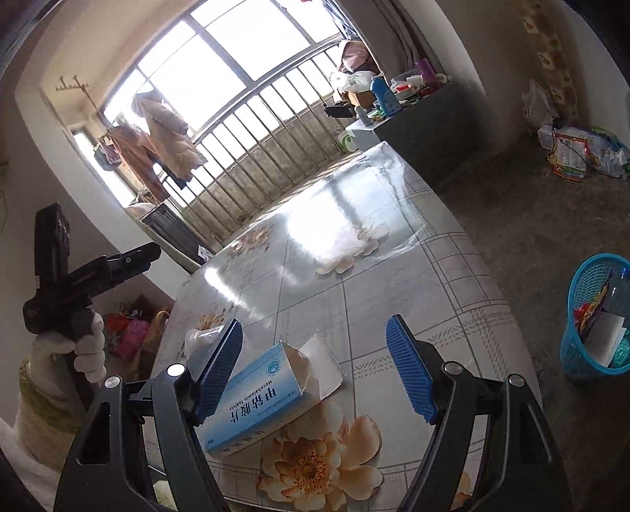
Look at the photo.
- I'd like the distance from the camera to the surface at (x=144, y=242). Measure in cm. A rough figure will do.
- 129 cm.
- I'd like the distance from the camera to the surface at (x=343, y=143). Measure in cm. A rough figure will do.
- 211 cm.
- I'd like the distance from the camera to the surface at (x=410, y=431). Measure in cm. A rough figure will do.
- 12 cm.
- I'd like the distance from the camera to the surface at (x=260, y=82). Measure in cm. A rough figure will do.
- 183 cm.
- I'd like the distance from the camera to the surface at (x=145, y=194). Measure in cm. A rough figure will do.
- 214 cm.
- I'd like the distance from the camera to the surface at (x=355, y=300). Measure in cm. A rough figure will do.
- 25 cm.
